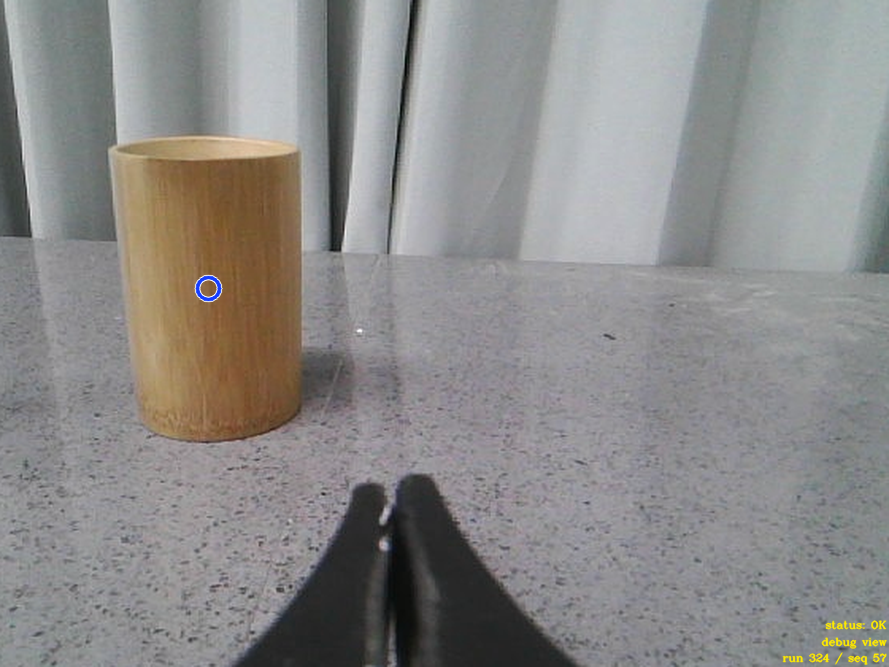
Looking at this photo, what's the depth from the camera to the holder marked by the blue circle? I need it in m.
0.334 metres
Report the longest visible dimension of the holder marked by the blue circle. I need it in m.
0.149 metres
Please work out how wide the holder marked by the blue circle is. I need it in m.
0.079 metres
